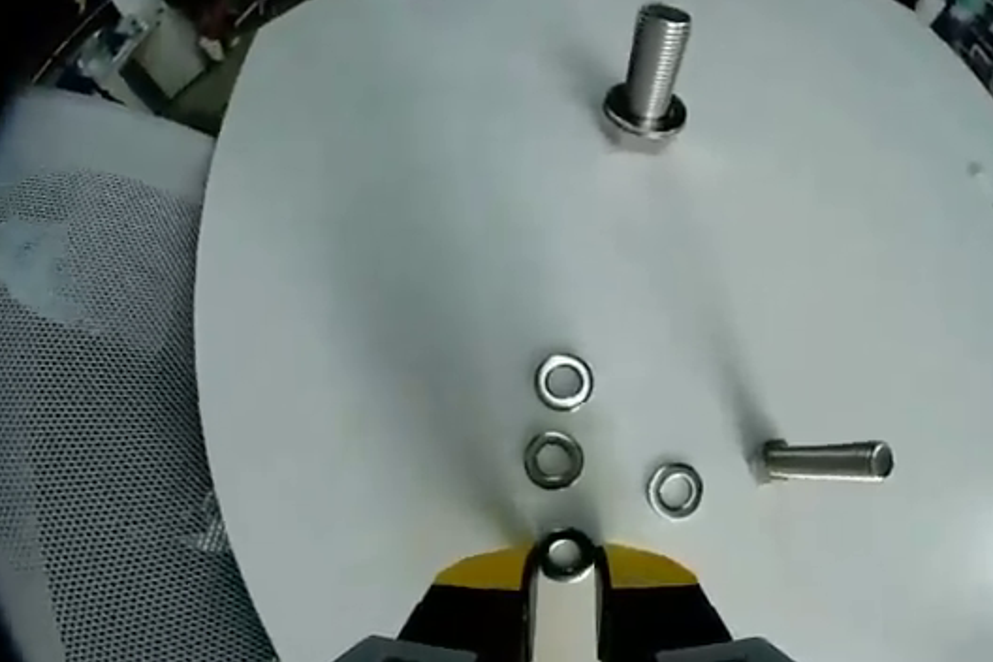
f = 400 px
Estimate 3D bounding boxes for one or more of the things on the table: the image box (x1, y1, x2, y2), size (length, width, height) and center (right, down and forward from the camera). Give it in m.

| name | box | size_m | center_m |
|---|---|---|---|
| silver metal bolt | [762, 440, 893, 481] | [0.013, 0.007, 0.061] | [0.088, 0.034, 0.081] |

